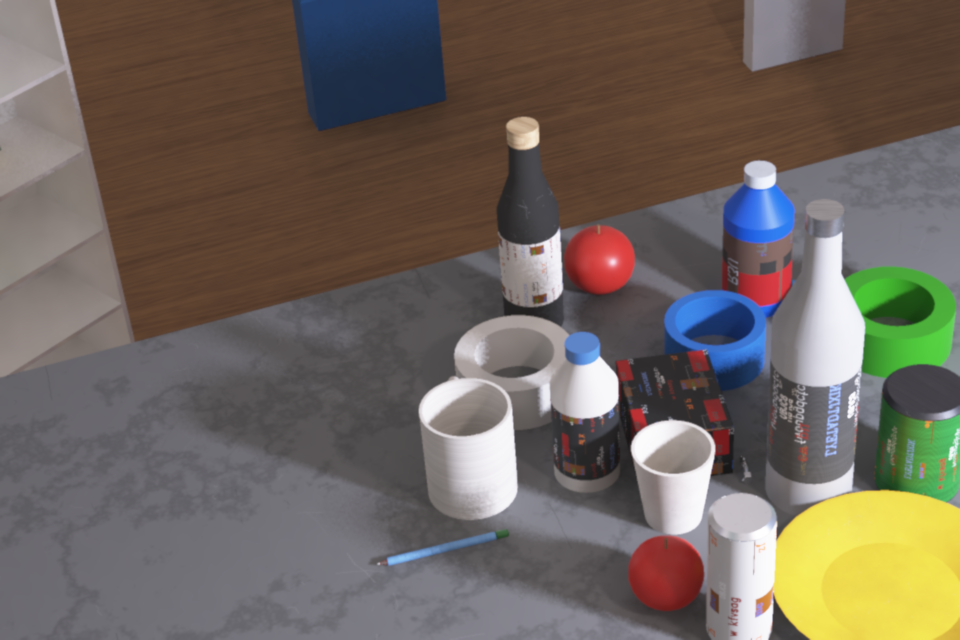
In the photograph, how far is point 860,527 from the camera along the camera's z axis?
1.563 m

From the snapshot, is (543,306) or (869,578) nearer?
(869,578)

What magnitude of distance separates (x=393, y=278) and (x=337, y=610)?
472 millimetres

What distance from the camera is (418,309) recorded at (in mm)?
1866

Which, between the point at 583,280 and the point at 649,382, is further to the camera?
the point at 583,280

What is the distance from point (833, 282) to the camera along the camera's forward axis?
57.60 inches

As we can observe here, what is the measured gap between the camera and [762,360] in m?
1.746

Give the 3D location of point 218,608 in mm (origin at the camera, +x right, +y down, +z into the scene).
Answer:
(-224, 247, 1552)

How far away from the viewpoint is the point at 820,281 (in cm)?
146.0

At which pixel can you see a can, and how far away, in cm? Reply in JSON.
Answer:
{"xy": [919, 432], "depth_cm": 153.3}

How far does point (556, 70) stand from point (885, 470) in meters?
2.597

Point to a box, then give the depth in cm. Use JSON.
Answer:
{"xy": [675, 399], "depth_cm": 164.1}

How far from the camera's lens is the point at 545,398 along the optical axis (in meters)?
1.693

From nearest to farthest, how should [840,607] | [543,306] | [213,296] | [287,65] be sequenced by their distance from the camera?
[840,607] → [543,306] → [213,296] → [287,65]

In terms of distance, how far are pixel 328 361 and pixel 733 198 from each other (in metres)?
0.431

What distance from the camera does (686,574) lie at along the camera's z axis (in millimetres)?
1482

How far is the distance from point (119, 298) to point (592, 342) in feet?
5.883

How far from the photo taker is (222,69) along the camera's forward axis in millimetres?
4185

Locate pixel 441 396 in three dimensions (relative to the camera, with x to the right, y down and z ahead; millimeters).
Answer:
(-34, 68, 1622)
